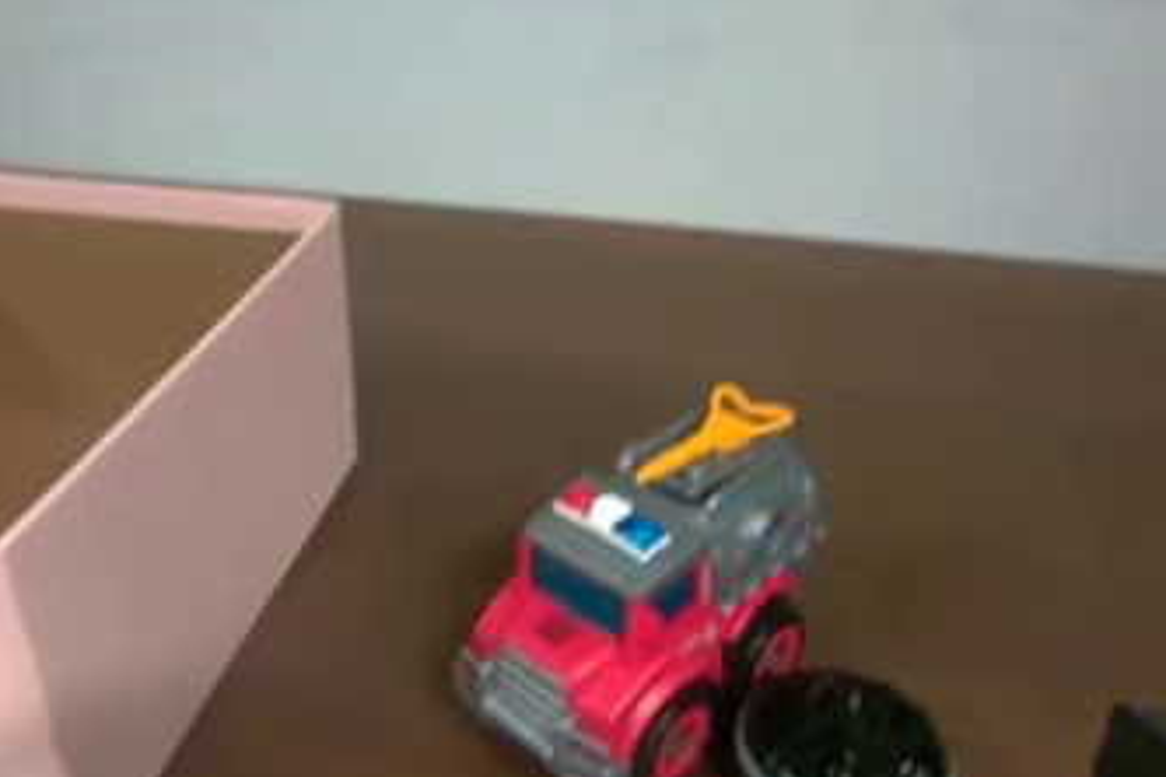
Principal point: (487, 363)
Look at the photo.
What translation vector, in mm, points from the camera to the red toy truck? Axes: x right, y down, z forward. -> [37, 60, 270]
